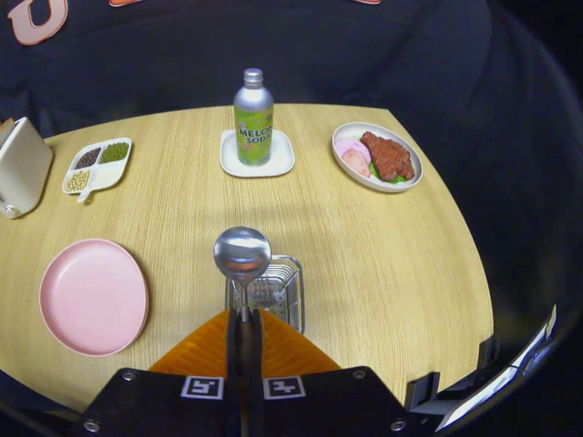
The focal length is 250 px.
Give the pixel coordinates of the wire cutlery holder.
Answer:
(277, 291)

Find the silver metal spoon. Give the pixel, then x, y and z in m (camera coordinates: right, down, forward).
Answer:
(242, 253), at (-0.031, 0.026, 0.153)

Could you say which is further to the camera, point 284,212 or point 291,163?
point 291,163

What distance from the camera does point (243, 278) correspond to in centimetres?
15.4

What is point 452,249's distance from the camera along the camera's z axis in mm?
380

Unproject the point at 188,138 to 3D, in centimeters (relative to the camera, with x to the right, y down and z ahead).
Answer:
(-21.3, -19.9, 46.9)

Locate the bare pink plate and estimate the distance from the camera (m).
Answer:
[93,297], 0.256 m

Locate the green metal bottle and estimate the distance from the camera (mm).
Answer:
(253, 126), 339 mm

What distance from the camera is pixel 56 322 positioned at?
204mm

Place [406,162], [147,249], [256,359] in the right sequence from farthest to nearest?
[406,162] > [147,249] > [256,359]

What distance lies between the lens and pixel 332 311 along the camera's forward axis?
12.00 inches

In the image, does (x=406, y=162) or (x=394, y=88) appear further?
(x=394, y=88)

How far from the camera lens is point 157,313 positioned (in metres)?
0.271

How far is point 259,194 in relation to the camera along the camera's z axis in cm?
40.1

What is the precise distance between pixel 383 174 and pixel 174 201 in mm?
371

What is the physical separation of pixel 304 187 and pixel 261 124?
141 mm

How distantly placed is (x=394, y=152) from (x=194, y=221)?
39.0cm

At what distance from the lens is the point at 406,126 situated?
2.412 feet

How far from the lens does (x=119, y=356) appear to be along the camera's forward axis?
224 mm

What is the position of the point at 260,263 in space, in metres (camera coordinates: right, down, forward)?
(-0.019, 0.033, 0.157)

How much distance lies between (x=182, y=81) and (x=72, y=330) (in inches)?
27.19
